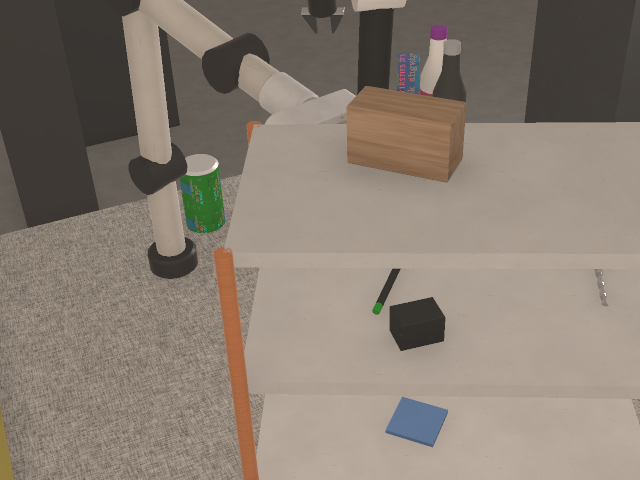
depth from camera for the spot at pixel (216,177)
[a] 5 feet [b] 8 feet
[a] 5 feet
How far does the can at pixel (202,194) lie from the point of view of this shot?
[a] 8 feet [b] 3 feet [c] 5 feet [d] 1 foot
[c] 5 feet
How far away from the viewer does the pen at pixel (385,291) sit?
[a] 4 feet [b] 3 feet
[b] 3 feet
